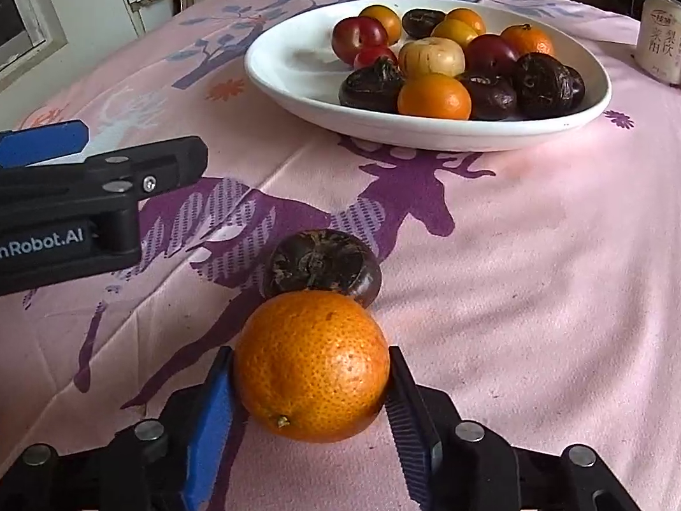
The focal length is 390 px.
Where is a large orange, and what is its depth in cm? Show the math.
Position in the image: (310, 353)
Edge pixels: (234, 362), (389, 369)
Span in pixels = √((389 - 234)² + (369 - 362)²) = 155 px
Real span ≈ 4.2 cm
Depth = focal length × real span / span in pixels = 390 × 4.2 / 155 = 10.6 cm
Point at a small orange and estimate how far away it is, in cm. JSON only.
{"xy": [434, 95], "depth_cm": 16.9}
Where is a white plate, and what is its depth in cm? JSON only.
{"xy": [293, 63], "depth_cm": 27.5}
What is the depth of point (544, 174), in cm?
18.0
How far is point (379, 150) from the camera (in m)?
0.207
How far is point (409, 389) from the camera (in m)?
0.094
